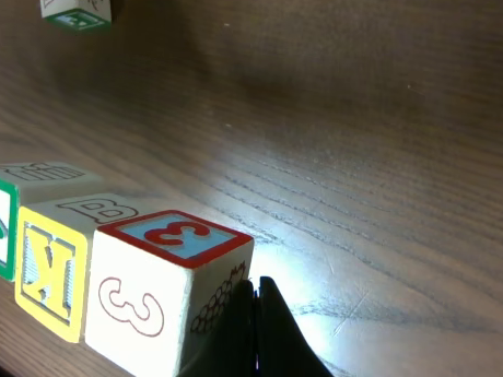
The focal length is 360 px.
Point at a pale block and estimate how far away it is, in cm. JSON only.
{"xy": [57, 223], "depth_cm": 9.7}
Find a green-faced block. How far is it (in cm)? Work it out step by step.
Pixel: (77, 9)
Edge pixels: (42, 7), (109, 7)
Size in the image = 109 - 42 = 67 px
Physical size ~ 4.0 cm
Depth = focal length * physical size / size in the image = 360 * 4.0 / 67 = 21.5 cm
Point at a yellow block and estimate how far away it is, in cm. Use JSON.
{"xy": [59, 247], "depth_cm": 9.6}
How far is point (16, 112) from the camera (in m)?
0.277
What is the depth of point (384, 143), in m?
0.184
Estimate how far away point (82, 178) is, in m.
0.134
